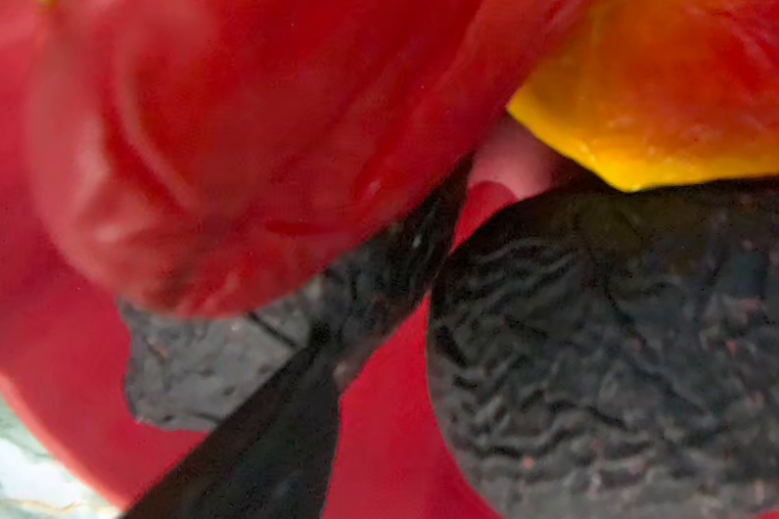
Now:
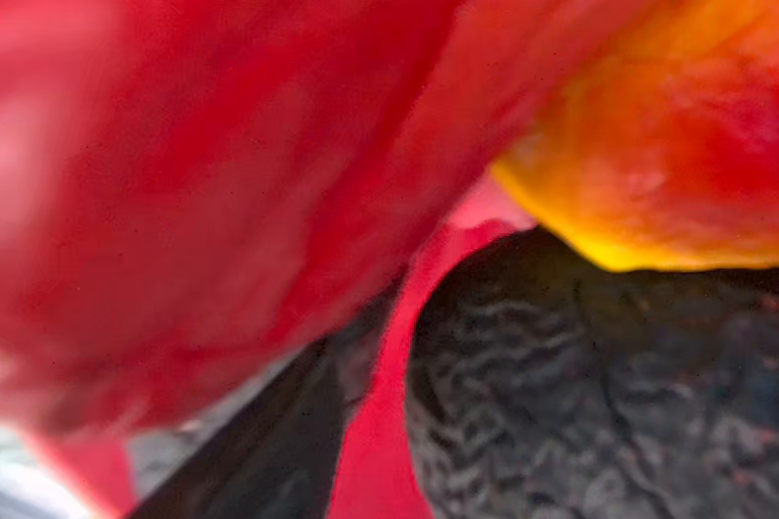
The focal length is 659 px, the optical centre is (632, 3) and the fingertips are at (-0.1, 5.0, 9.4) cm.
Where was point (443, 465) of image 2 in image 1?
[468, 405]
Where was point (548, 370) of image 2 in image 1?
[556, 290]
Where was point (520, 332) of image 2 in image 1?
[528, 265]
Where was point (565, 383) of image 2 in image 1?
[571, 297]
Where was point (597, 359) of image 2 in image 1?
[598, 271]
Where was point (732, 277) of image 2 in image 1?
[724, 186]
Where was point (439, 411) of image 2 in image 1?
[460, 357]
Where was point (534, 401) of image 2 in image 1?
[546, 319]
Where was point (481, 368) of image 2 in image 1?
[496, 305]
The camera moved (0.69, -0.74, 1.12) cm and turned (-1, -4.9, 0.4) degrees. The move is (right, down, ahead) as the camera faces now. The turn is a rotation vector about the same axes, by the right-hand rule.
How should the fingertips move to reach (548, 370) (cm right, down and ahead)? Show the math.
Match in image 1: (556, 290)
Lens distortion: small
With the camera's turn undone = (556, 290) rotated by (1, 4.9, -0.4) degrees = (615, 275)
Parallax in y = 275 - 370 = -95 px
Pixels from centre = 275 - 3 = 272 px
Depth = (focal length * move down - pixels from centre * move ahead) / parallax = (659 * (-0.74) - 272 * 1.12) / (-95) = (-487.66 - 304.64) / (-95) = -792.3 / (-95) = 8.3 cm
Right of the camera ≈ -1.1 cm
Down from the camera ≈ 4.4 cm
Offset = (right, down, depth) - fingertips = (-1.1, 4.4, 8.3) - (-0.1, 5.0, 9.4) = (-1.0, -0.6, -1.1) cm
Between the fingers? maybe
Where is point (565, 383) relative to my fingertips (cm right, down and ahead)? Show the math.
Match in image 1: (571, 297)
Lens distortion: small
With the camera's turn undone = (571, 297) rotated by (1, 4.9, -0.4) degrees = (630, 282)
Parallax in y = 282 - 383 = -101 px
Pixels from centre = 282 - 3 = 279 px
Depth = (focal length * move down - pixels from centre * move ahead) / parallax = (659 * (-0.74) - 279 * 1.12) / (-101) = (-487.66 - 312.48) / (-101) = -800.14 / (-101) = 7.9 cm
Right of the camera ≈ -0.8 cm
Down from the camera ≈ 4.3 cm
Offset = (right, down, depth) - fingertips = (-0.8, 4.3, 7.9) - (-0.1, 5.0, 9.4) = (-0.7, -0.7, -1.5) cm
Between the fingers? maybe
